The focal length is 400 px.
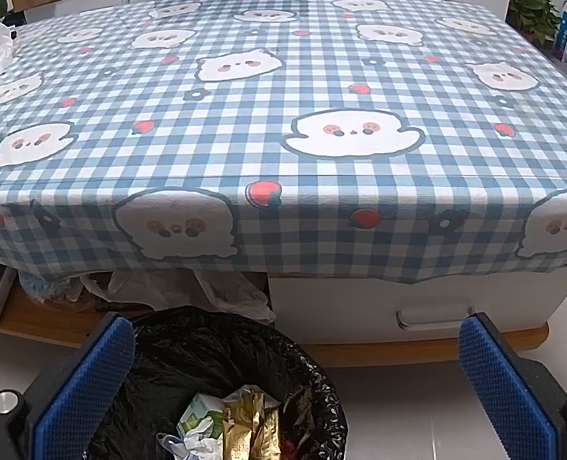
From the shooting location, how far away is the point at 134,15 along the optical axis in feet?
2.141

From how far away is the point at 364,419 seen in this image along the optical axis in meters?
0.611

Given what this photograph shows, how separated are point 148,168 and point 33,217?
0.125 meters

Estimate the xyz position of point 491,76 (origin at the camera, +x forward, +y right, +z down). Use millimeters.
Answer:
(437, 264, -193)

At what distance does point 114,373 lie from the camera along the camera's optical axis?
0.097m

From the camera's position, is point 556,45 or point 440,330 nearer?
point 440,330

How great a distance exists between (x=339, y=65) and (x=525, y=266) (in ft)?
1.004

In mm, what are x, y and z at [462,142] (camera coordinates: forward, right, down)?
(337, 163, -79)

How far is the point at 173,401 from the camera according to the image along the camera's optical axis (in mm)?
534

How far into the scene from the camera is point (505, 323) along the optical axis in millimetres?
496

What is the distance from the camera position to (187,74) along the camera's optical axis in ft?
1.465

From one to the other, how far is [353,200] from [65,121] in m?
0.324

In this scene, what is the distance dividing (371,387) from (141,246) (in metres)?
0.485

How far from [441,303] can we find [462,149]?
205 millimetres

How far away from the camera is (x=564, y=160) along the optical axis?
318mm

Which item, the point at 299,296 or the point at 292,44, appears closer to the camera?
the point at 299,296

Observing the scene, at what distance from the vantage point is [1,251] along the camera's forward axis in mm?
360

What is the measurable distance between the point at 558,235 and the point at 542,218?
0.126 feet

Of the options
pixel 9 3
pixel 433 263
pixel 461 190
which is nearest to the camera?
pixel 461 190

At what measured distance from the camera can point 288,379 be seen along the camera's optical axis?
44.4 centimetres

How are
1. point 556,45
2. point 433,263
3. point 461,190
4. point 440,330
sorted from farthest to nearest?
point 556,45, point 440,330, point 433,263, point 461,190

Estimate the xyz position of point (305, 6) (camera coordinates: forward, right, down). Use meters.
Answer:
(0.620, 0.036, -0.383)

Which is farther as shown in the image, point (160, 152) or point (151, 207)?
point (160, 152)
